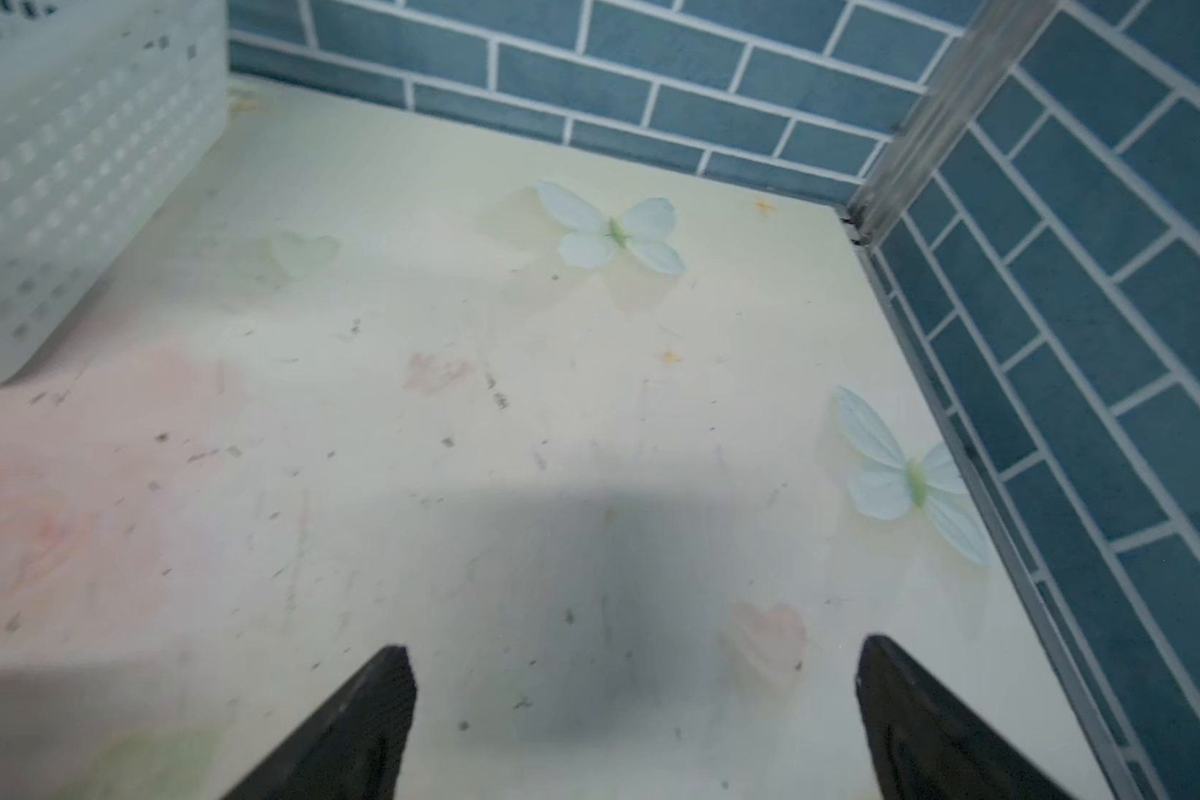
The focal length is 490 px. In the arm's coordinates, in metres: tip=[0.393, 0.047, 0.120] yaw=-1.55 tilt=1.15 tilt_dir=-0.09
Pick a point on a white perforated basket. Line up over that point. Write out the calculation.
White perforated basket: at (74, 28)
Where the gripper would land: (552, 730)
Error right in the picture ~ -0.186 m
Error up in the picture ~ 0.171 m
Picture right, in the arm's axes = (cos(yaw), sin(yaw)) = (cos(-1.55), sin(-1.55)) = (0.021, -1.000)
Picture up, in the arm's axes = (-sin(yaw), cos(yaw)) = (1.000, 0.021)
Move = error right * picture right + error up * picture up = -0.186 * (0.021, -1.000) + 0.171 * (1.000, 0.021) = (0.167, 0.190) m
Goal = tip + move = (0.393, 0.047) + (0.167, 0.190) = (0.560, 0.237) m
Length of the move = sqrt(0.167**2 + 0.190**2) = 0.253 m
Lined up before the move (within 0.02 m)? 0.253 >= 0.02, so no
